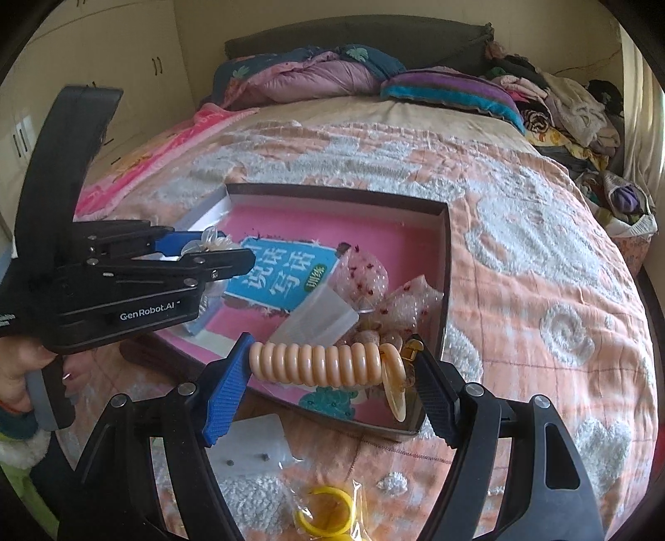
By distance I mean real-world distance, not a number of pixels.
I'd like to know the distance between point (165, 93) and point (128, 336). Roughly 2934 mm
I'd like to know the distance between point (185, 367) and point (491, 226). Roughly 351 mm
I'd like to know the distance between point (545, 238) and point (415, 475). Roughly 318 mm
Pick the nearer of point (128, 336) and point (185, 367). Point (128, 336)
At what distance from the camera does point (491, 226) appear? Roughly 270 mm
what depth is point (415, 475) at Roughly 117 mm
Out of point (165, 93) and point (469, 228), which is closer in? Point (469, 228)
What's the camera's distance to point (545, 238)? Roughly 248 mm
